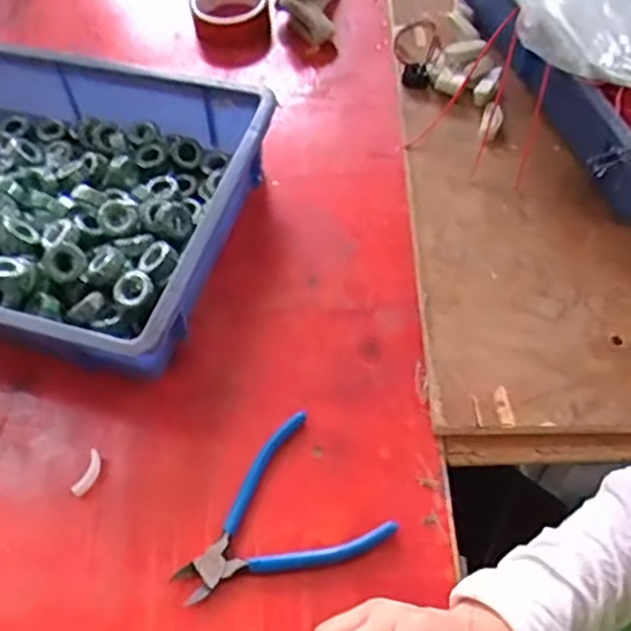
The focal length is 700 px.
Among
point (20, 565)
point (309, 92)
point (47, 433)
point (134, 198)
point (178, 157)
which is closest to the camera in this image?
point (20, 565)

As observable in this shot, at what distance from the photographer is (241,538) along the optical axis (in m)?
0.483

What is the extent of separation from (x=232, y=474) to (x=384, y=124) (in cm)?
39.0

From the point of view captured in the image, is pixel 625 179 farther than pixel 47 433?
Yes

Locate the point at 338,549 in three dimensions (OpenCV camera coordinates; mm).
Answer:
(16, 161, 475)

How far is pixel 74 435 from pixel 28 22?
556mm

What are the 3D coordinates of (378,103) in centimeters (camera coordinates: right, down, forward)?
(6.6, -22.1, 72.9)

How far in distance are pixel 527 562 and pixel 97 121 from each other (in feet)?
1.858

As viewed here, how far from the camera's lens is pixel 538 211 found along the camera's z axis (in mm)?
631

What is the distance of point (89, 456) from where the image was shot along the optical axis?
0.523m

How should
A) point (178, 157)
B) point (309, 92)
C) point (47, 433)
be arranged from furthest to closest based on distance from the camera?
point (309, 92)
point (178, 157)
point (47, 433)

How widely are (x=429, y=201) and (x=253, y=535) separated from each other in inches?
13.30

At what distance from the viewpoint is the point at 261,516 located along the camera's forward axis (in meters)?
0.495

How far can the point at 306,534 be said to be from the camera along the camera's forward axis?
490mm

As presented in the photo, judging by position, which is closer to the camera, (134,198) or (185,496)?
(185,496)

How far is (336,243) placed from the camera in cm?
63.0

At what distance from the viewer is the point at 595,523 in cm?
43.5

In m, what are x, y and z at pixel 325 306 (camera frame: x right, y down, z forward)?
(0.009, -0.008, 0.592)

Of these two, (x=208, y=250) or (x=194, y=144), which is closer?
(x=208, y=250)

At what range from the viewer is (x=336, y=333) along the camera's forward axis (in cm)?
57.9

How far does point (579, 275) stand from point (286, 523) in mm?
319

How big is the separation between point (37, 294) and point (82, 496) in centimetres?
15.9

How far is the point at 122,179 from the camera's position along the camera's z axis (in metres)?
0.636
